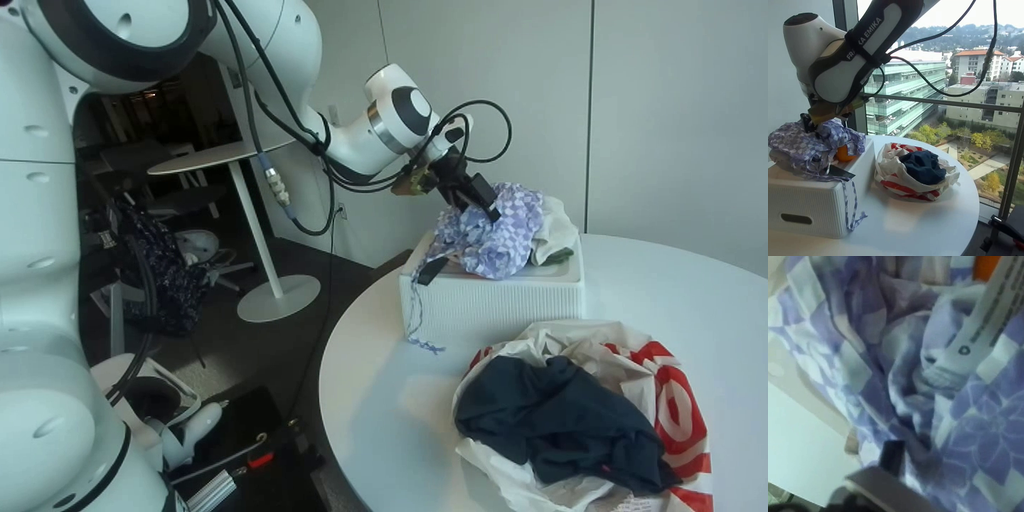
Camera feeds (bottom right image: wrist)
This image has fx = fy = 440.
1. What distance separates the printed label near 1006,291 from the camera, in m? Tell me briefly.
The printed label near 1006,291 appears at a camera distance of 0.128 m.
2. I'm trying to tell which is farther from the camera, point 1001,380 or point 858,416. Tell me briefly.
When point 1001,380 and point 858,416 are compared by camera distance, the farther is point 858,416.
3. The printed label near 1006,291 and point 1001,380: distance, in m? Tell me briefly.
The printed label near 1006,291 and point 1001,380 sit about 0.027 m from each other.
